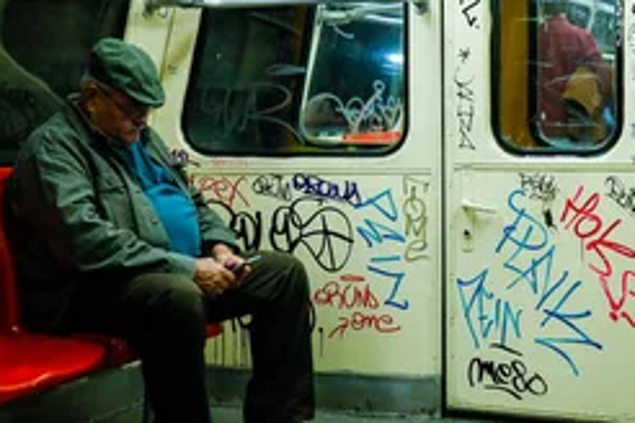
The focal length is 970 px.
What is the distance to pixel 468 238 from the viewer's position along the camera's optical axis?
407 cm

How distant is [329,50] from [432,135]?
0.64m

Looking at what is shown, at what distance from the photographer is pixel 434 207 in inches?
162

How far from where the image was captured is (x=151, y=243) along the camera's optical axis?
360 cm

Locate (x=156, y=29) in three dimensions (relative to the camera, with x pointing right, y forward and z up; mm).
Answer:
(-723, 4538, 836)

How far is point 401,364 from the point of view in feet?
13.9

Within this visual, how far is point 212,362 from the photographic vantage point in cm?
467

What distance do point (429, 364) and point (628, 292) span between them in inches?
36.7

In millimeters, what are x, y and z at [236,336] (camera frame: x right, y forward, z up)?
(-361, 4622, -575)

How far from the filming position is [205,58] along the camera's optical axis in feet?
15.2

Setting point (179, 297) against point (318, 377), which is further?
point (318, 377)

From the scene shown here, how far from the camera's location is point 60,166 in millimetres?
3398

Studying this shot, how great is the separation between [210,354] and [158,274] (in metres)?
1.38

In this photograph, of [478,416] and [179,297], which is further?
[478,416]

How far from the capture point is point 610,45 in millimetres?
3763

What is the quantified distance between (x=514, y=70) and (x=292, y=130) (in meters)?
1.06

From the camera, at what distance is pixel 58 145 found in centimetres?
345

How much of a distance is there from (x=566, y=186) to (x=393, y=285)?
882mm

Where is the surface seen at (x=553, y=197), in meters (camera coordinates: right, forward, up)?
(0.97, 3.87, 0.06)

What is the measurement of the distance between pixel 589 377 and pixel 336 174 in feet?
4.56
